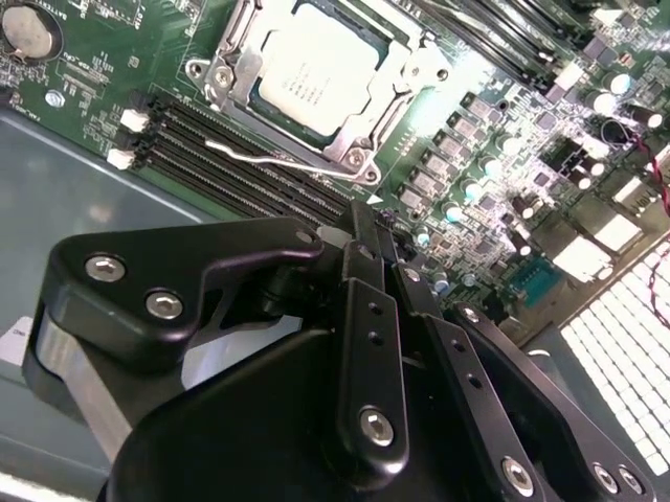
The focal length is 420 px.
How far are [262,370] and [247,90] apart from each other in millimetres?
143

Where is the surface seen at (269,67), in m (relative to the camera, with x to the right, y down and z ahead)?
(-0.027, -0.077, 0.176)

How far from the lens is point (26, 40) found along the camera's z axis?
175mm

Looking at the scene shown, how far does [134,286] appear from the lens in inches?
2.79

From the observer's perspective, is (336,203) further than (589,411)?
Yes

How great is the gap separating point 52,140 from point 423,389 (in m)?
0.206

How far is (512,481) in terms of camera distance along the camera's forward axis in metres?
0.064

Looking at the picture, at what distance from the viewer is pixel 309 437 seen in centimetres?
6.5

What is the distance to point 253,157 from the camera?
202 millimetres

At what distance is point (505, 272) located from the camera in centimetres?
23.3

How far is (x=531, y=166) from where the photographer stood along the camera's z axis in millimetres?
202

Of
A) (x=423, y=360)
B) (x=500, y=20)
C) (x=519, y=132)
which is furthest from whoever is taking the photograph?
(x=519, y=132)

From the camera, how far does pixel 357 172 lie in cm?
20.1

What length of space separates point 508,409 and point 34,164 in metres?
0.221

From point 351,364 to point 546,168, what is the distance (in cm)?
17.6

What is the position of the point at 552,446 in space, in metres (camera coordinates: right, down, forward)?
(0.046, 0.041, 0.086)

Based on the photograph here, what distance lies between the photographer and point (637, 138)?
0.575 ft

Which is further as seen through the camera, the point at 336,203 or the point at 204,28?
the point at 336,203

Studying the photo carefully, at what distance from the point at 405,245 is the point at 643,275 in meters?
0.105

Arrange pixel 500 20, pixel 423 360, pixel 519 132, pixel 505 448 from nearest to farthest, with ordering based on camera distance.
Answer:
pixel 505 448 < pixel 423 360 < pixel 500 20 < pixel 519 132

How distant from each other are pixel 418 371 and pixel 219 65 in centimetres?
15.4

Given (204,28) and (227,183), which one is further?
(227,183)

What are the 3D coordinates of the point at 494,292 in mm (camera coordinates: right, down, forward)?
(93, 25, 237)
